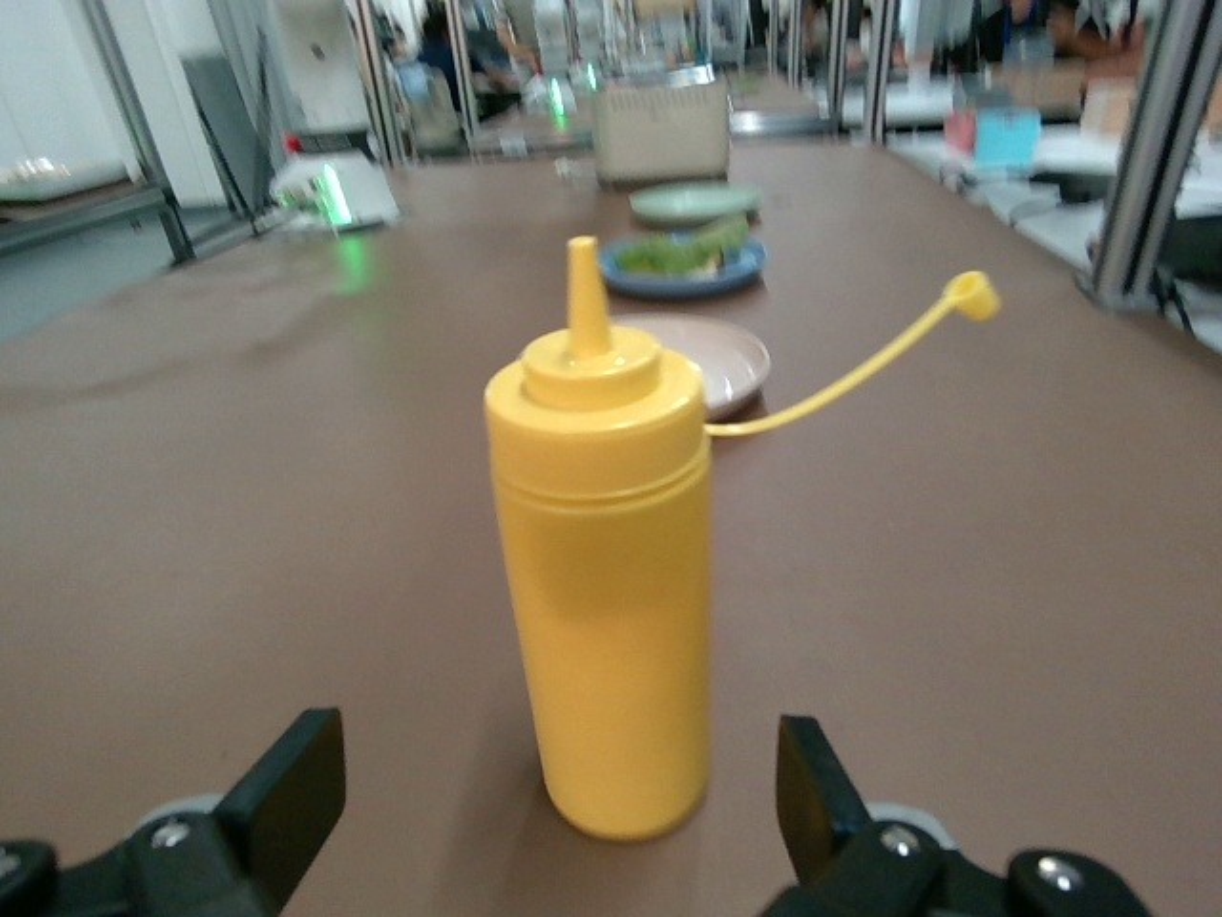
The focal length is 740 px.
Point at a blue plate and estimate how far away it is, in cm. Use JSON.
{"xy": [745, 266], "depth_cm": 82.0}
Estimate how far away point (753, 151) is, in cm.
161.1
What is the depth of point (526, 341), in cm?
69.3
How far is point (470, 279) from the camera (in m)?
0.878
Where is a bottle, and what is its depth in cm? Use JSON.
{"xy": [596, 419], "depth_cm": 17.4}
